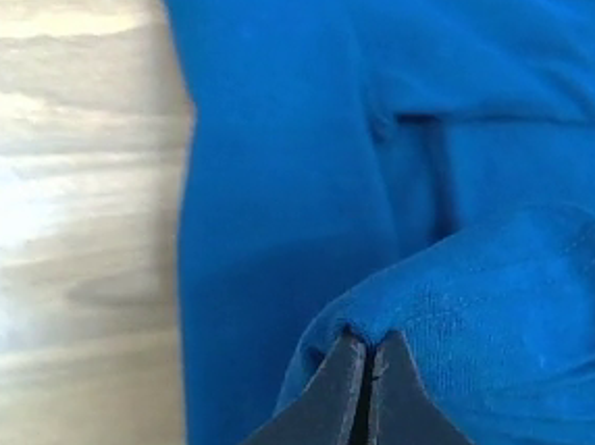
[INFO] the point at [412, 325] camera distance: 15 cm
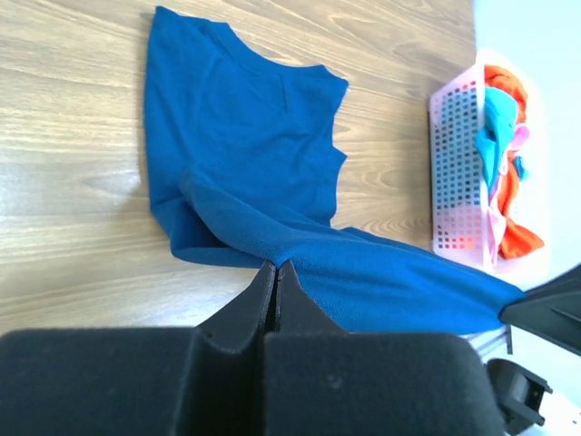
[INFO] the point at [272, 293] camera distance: 11 cm
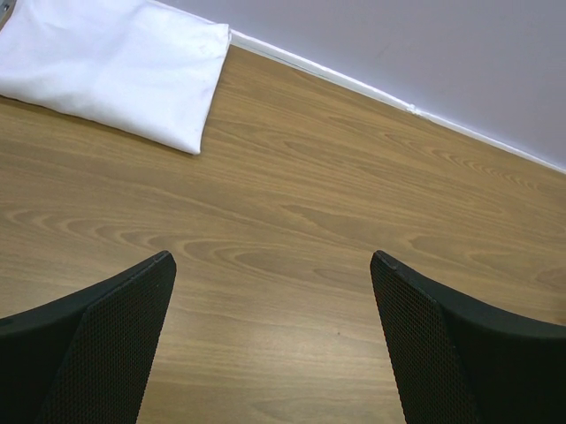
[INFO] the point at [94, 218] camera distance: 35 cm
